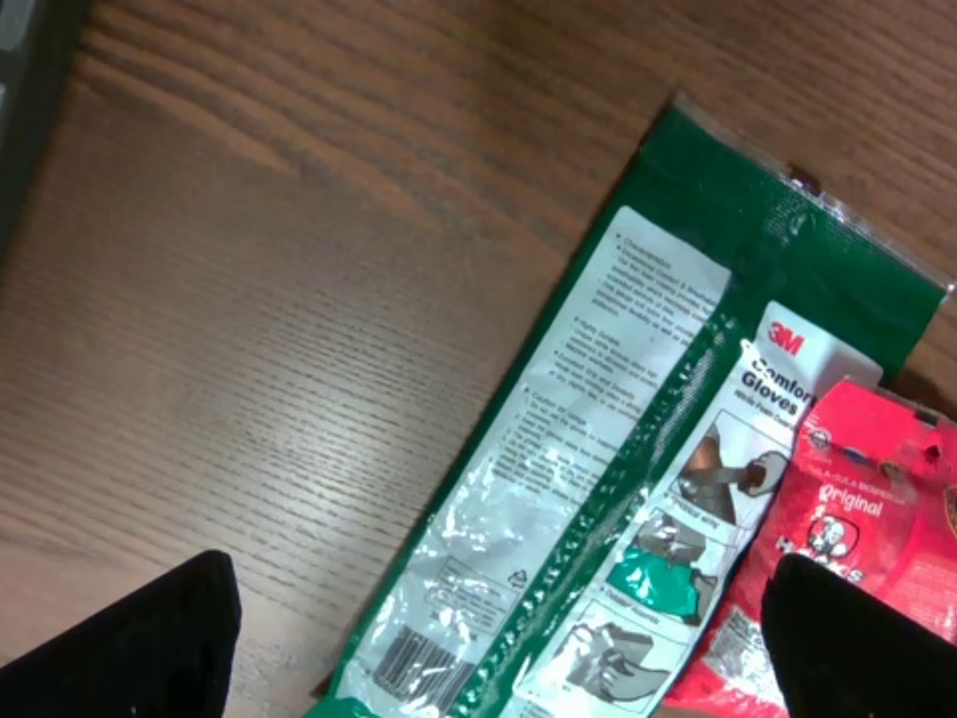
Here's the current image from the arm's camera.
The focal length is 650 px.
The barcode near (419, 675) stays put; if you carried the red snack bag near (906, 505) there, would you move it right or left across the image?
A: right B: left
B
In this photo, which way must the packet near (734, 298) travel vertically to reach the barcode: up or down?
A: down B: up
A
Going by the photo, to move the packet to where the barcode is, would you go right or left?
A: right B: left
B
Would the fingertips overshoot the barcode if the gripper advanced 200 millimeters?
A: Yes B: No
A
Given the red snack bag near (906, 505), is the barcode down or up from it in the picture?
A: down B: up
A
